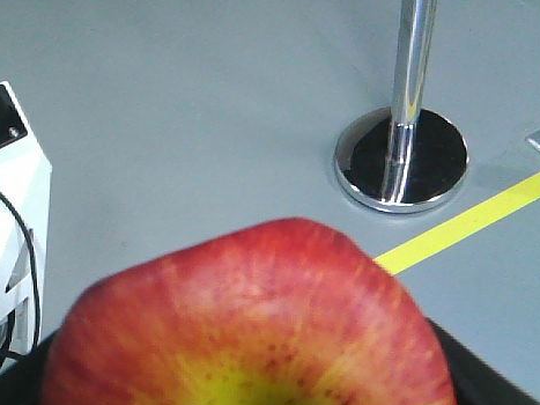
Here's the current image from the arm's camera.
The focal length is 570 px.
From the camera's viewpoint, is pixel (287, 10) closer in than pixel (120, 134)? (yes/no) no
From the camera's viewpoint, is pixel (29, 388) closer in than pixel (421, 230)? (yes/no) yes
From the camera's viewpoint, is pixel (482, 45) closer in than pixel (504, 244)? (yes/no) no
